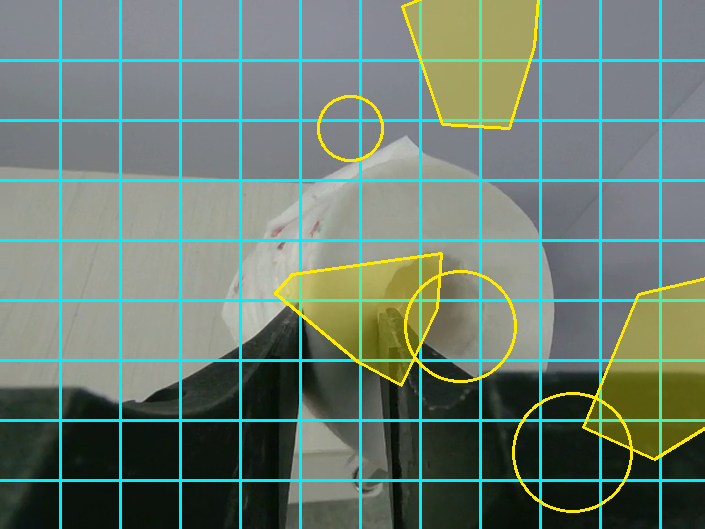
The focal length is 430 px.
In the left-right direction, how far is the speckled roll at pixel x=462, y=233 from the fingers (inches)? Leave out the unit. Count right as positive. +1.6
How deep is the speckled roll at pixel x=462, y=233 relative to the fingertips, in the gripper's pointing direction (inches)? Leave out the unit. 1.0
